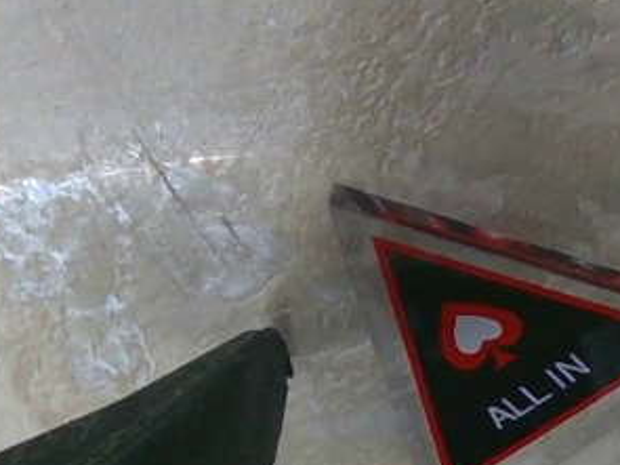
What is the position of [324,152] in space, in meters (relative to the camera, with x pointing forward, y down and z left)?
(0.140, -0.012, -0.003)

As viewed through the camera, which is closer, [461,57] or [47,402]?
[461,57]

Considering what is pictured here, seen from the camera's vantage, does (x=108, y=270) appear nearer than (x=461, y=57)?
No

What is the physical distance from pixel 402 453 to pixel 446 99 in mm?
70

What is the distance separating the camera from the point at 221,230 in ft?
0.495

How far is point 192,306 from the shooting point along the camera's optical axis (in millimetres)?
160

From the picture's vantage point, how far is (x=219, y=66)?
136 millimetres

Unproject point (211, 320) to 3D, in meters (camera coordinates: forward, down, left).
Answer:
(0.160, 0.015, 0.015)

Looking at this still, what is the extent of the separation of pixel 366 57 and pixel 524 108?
2.3cm

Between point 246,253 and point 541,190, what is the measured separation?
1.89 inches

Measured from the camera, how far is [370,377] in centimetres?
16.1

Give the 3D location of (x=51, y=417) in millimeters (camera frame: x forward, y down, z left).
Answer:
(179, 33, 44)

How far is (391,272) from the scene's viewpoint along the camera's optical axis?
0.482 ft

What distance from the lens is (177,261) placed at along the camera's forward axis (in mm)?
155

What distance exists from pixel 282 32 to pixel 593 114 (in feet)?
0.148

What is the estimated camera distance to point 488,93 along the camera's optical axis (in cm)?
12.9

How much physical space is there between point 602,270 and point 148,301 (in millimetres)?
75

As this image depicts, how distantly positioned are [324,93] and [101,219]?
0.043 metres

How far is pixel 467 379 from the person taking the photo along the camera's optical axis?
6.05 inches

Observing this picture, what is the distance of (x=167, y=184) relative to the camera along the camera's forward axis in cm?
14.8
